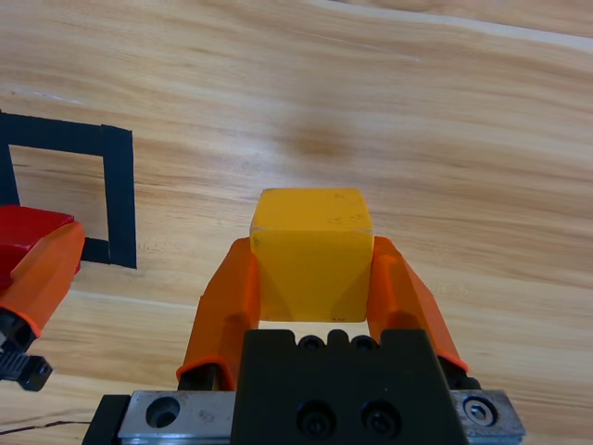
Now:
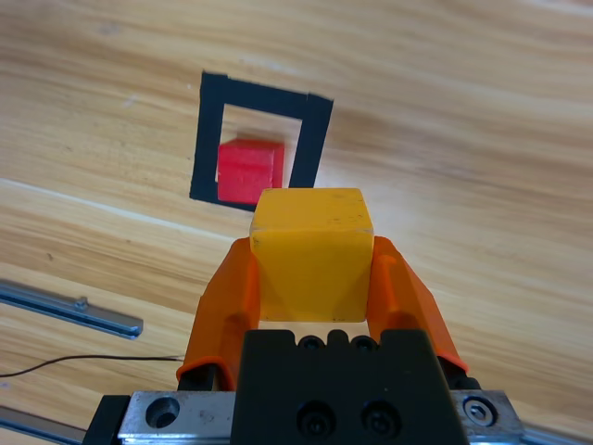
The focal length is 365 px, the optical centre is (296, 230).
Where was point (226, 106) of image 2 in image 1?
[11, 147]
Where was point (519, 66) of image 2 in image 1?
[327, 76]
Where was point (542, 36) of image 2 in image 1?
[344, 42]
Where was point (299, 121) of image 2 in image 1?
[100, 158]
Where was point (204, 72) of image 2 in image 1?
out of view
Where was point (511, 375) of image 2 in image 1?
hidden
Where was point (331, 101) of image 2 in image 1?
[129, 131]
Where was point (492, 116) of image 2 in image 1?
[310, 134]
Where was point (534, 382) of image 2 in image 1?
hidden
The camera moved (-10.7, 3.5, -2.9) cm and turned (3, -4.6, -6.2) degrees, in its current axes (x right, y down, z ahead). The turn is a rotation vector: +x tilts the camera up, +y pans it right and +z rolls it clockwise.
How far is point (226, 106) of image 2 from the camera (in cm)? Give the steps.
Match in image 1: (11, 147)
Lens distortion: small
Without the rotation = (11, 147) rotated by (-3, 4.6, 6.2) degrees = (67, 144)
Disparity in x = 67 - 226 = -159 px
Pixels from centre = 67 - 296 = -229 px
Depth = (focal length × move right - pixels from centre × move ahead) / disparity = (365 × (-10.7) - (-229) × (-2.9)) / (-159) = (-3905.5 - 664.1) / (-159) = -4569.6 / (-159) = 28.7 cm
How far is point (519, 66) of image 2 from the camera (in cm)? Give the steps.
Match in image 1: (327, 76)
Lens distortion: small
Without the rotation = (327, 76) rotated by (-3, 4.6, 6.2) degrees = (371, 102)
Disparity in x = 371 - 519 = -148 px
Pixels from centre = 371 - 296 = 75 px
Depth = (focal length × move right - pixels from centre × move ahead) / disparity = (365 × (-10.7) - 75 × (-2.9)) / (-148) = (-3905.5 - (-217.5)) / (-148) = -3688 / (-148) = 24.9 cm
